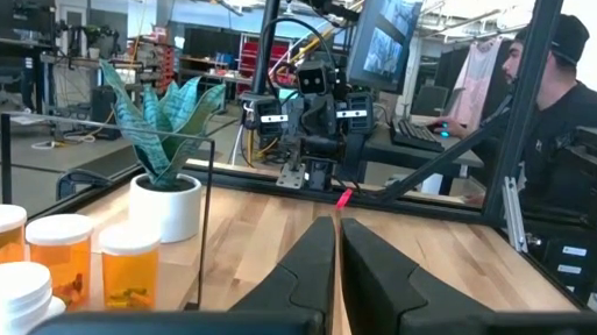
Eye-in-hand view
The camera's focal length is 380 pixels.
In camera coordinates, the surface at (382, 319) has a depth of 7 cm.
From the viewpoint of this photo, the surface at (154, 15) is 360 cm away.
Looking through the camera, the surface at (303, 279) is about 7 cm away.
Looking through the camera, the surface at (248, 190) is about 59 cm away.
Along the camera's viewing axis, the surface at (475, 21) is 315 cm out.
